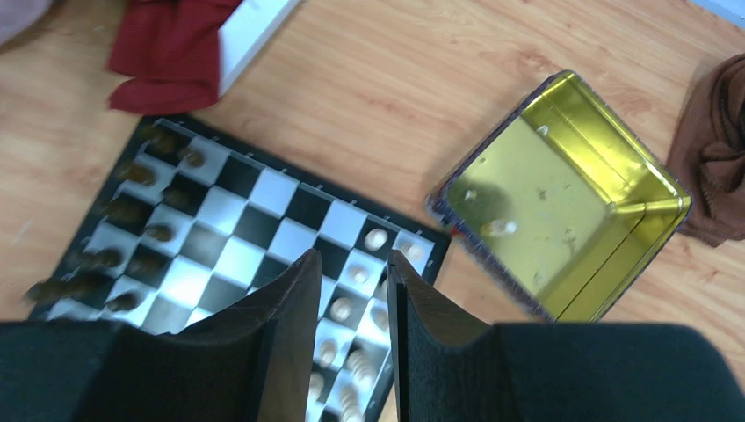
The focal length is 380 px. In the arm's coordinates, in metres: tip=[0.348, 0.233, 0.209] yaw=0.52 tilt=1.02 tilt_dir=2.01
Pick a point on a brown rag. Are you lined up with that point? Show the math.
Brown rag: at (707, 153)
Where the gripper would land if lowered straight down: (334, 261)
Error right in the image ≈ 0.370 m
Error up in the image ≈ 0.109 m
Image right, in the arm's axes = (cos(yaw), sin(yaw)) = (cos(0.52), sin(0.52)) = (0.868, 0.497)
Image up, in the arm's axes = (-sin(yaw), cos(yaw)) = (-0.497, 0.868)
Move = error right × image right + error up × image up = 0.370 × (0.868, 0.497) + 0.109 × (-0.497, 0.868) = (0.267, 0.279) m
Target = tip + move = (0.348, 0.233) + (0.267, 0.279) = (0.615, 0.512) m
Length of the move = √(0.267² + 0.279²) = 0.386 m
Lined up (within 0.02 m)? 0.386 ≥ 0.02, so no
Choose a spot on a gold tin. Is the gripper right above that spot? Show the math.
Gold tin: at (560, 178)
Where the gripper would land if lowered straight down: (334, 261)
Error right in the image ≈ 0.220 m
Error up in the image ≈ 0.083 m
Image right, in the arm's axes = (cos(yaw), sin(yaw)) = (cos(0.52), sin(0.52)) = (0.868, 0.497)
Image up, in the arm's axes = (-sin(yaw), cos(yaw)) = (-0.497, 0.868)
Move = error right × image right + error up × image up = 0.220 × (0.868, 0.497) + 0.083 × (-0.497, 0.868) = (0.150, 0.181) m
Target = tip + move = (0.348, 0.233) + (0.150, 0.181) = (0.498, 0.414) m
Length of the move = √(0.150² + 0.181²) = 0.235 m
Lined up (within 0.02 m)? 0.235 ≥ 0.02, so no
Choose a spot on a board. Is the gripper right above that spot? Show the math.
Board: at (259, 211)
Where the gripper would land if lowered straight down: (334, 261)
Error right in the image ≈ -0.063 m
Error up in the image ≈ 0.041 m
Image right, in the arm's axes = (cos(yaw), sin(yaw)) = (cos(0.52), sin(0.52)) = (0.868, 0.497)
Image up, in the arm's axes = (-sin(yaw), cos(yaw)) = (-0.497, 0.868)
Move = error right × image right + error up × image up = -0.063 × (0.868, 0.497) + 0.041 × (-0.497, 0.868) = (-0.075, 0.004) m
Target = tip + move = (0.348, 0.233) + (-0.075, 0.004) = (0.273, 0.237) m
Length of the move = √((-0.075)² + 0.004²) = 0.075 m
Lined up (within 0.02 m)? 0.075 ≥ 0.02, so no
